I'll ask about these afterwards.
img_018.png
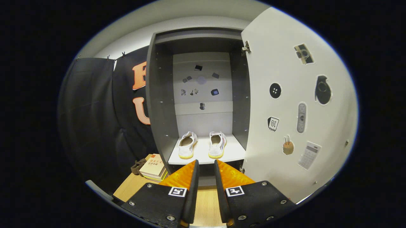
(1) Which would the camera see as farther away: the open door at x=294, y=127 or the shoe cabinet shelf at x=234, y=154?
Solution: the shoe cabinet shelf
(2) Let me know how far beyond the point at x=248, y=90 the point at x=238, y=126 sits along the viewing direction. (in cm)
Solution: 16.5 cm
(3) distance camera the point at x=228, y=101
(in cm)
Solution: 61.7 cm
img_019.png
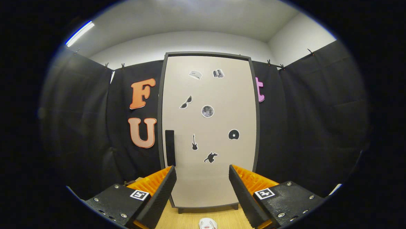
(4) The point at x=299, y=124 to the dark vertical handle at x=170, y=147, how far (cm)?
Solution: 106.6 cm
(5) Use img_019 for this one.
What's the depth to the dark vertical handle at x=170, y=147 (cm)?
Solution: 33.5 cm
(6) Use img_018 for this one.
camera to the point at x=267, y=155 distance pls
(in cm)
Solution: 22.9 cm
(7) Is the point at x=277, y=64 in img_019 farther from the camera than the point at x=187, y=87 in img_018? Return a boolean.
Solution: true
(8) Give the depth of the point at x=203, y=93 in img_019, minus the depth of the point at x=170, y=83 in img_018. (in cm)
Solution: -11.5 cm
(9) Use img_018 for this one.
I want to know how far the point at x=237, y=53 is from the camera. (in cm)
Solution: 38.4 cm
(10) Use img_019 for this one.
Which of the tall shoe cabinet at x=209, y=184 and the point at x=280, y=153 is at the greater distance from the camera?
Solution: the point at x=280, y=153
